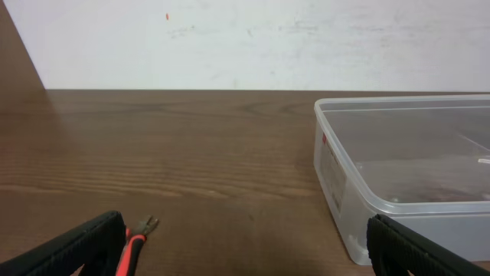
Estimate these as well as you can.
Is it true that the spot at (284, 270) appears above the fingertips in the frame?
No
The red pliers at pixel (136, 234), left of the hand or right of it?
left
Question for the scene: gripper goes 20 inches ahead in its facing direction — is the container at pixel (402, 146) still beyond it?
No
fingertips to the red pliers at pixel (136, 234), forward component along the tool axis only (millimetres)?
124
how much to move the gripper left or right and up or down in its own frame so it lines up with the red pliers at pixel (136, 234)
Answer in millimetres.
left by 119, then down by 139
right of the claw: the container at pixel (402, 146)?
Yes
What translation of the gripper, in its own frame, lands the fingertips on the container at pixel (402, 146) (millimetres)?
right by 233, then down by 101, then forward by 257
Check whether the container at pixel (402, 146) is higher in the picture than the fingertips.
Yes
